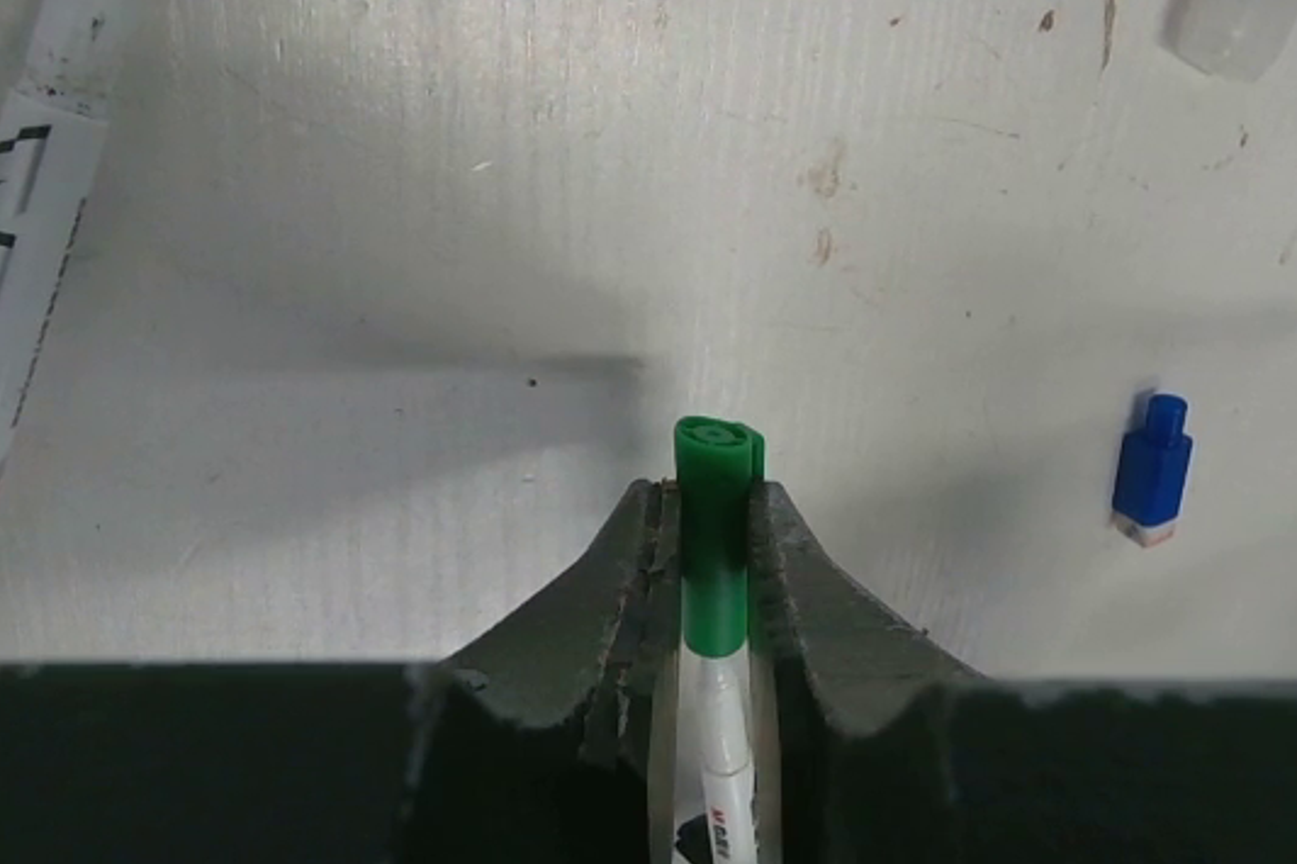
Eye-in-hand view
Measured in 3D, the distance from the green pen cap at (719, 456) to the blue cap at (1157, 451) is fifteen centimetres.
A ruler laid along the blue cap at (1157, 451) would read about three centimetres.
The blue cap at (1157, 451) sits twenty-three centimetres from the camera.
